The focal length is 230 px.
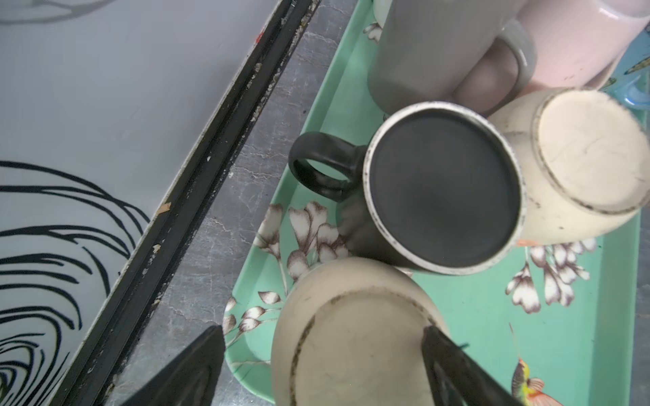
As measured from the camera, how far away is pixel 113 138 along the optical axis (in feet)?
0.559

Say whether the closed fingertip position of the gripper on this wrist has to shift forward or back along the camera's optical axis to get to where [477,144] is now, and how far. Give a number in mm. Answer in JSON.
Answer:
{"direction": "forward", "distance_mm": 18}

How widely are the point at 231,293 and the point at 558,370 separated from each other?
0.275 meters

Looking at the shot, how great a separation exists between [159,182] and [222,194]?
3.14 inches

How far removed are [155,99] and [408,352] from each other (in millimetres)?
243

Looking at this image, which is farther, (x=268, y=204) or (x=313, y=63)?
(x=313, y=63)

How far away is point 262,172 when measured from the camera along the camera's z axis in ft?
0.670

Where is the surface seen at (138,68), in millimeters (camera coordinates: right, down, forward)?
(-136, -96, 167)

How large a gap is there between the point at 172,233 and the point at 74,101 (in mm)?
123

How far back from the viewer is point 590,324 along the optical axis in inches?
7.70

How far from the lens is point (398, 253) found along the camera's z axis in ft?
0.330

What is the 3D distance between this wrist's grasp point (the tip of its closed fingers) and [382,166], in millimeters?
75

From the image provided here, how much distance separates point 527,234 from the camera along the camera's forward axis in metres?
0.134

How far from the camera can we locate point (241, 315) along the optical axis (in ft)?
0.570

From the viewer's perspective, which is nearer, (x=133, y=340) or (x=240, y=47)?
(x=133, y=340)

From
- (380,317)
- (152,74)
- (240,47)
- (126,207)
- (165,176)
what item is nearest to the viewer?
(380,317)

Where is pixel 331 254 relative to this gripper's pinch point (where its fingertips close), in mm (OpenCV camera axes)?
(8, -13, 97)

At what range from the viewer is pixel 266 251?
184mm

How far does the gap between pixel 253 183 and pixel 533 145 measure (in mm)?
191

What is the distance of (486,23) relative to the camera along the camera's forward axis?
0.132m

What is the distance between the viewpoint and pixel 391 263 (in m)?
0.118

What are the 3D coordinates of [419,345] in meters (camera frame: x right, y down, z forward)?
(0.040, 0.053, 0.093)

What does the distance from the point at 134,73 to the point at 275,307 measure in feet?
0.638

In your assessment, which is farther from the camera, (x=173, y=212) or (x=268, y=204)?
(x=173, y=212)

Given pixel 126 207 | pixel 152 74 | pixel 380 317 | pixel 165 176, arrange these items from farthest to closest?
pixel 165 176 > pixel 126 207 > pixel 152 74 > pixel 380 317

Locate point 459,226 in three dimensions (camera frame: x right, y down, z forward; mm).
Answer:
(62, 9, 103)

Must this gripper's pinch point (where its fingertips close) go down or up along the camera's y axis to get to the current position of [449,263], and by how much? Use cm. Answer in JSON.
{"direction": "up", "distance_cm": 2.7}
